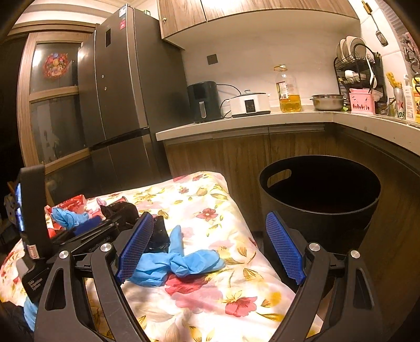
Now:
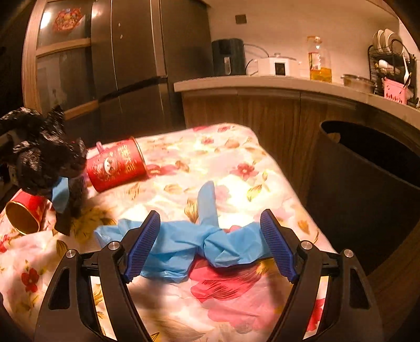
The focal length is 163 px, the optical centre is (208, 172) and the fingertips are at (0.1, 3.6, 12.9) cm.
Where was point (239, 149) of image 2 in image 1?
[206, 196]
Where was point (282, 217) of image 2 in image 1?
[226, 246]
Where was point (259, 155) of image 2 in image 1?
[221, 199]
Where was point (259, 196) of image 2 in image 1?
[214, 233]
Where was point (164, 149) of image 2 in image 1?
[149, 201]
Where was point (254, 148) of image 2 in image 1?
[218, 194]
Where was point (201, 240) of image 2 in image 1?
[168, 261]
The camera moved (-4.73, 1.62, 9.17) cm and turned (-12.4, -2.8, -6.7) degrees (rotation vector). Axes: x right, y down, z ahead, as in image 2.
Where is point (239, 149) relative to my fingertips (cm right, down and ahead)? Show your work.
Match in image 1: (206, 196)
Lens distortion: small
Corrected for the turn = (206, 196) rotated by (12.4, 2.8, 6.7) degrees = (213, 161)
Disparity in x = 213 - 239 = -26 px
Pixels from centre = 213 - 208 = 5 px
Depth = (focal length · move right - pixels from centre · move ahead) / disparity = (163 · (-4.73) - 5 · 9.17) / (-26) = (-770.99 - 45.85) / (-26) = -816.84 / (-26) = 31.4 cm
Right of the camera = (x - centre x) · depth / focal length = (239 - 208) · 31.4 / 163 = 6.0 cm
Down from the camera = (y - centre y) · depth / focal length = (149 - 172) · 31.4 / 163 = -4.4 cm
From the fingertips = (right, down, depth) - fingertips = (6.0, -4.4, 31.4) - (0.1, 3.6, 12.9) = (5.9, -8.0, 18.5) cm
Between the fingers? no
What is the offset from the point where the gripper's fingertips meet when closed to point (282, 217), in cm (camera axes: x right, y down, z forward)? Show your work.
Match in image 1: (226, 246)
Lens distortion: too large to triangulate
Depth by eye ≈ 15.1 cm
Right of the camera ≈ 7.6 cm
Down from the camera ≈ 4.7 cm
From the fingertips = (right, down, depth) - fingertips = (7.6, 4.7, 15.1) - (0.1, 3.6, 12.9) = (7.5, 1.1, 2.2) cm
Between the fingers? no
